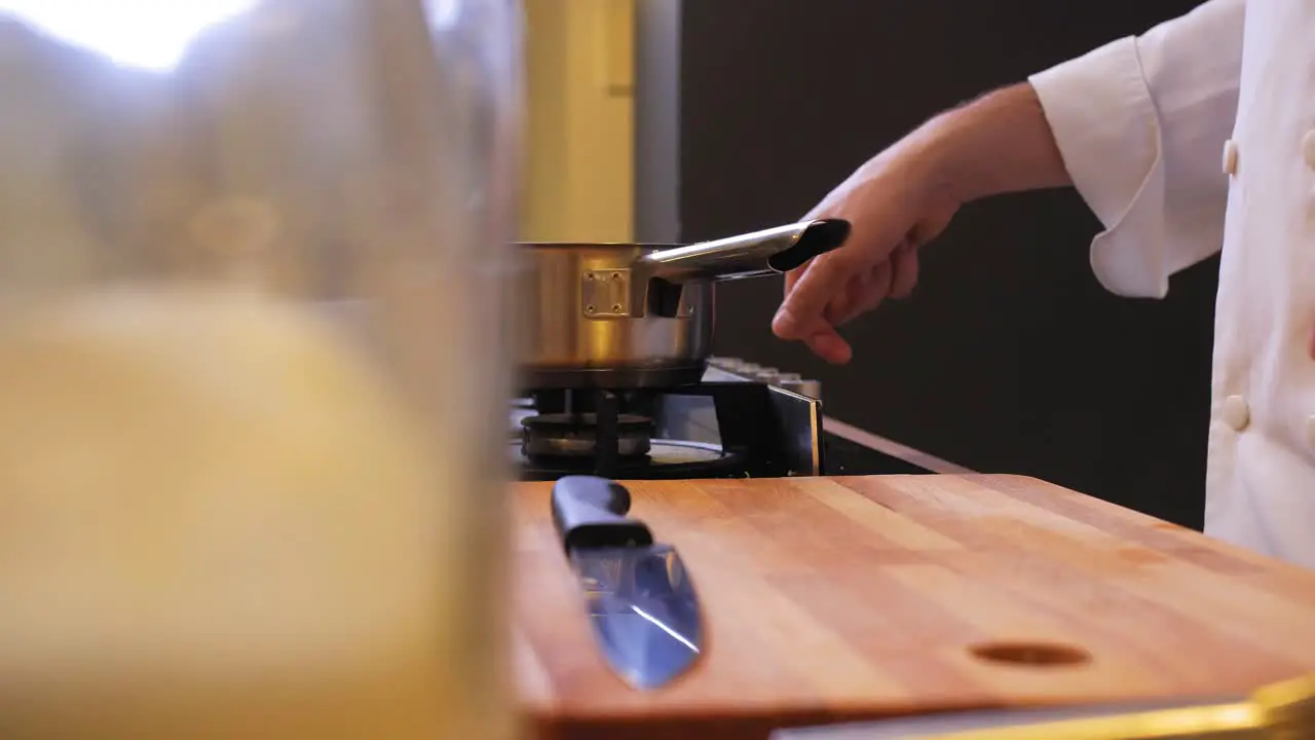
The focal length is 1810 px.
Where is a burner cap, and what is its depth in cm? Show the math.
Position in the image: (583, 435)
Endpoints: (522, 435), (651, 435)
Apparent span = 651 - 522 = 129 px
Physical span ~ 9.7 cm
Depth = focal length * physical span / apparent span = 1810 * 9.7 / 129 = 136.1 cm
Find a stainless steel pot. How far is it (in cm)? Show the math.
Position in the image: (643, 303)
Endpoints: (522, 345), (849, 232)
Apparent span = sqrt((849 - 522)**2 + (345 - 232)**2) = 346 px
Physical span ~ 25.6 cm
Depth = focal length * physical span / apparent span = 1810 * 25.6 / 346 = 133.9 cm
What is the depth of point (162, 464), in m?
0.709
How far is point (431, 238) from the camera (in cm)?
72.4
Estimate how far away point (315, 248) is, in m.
0.724
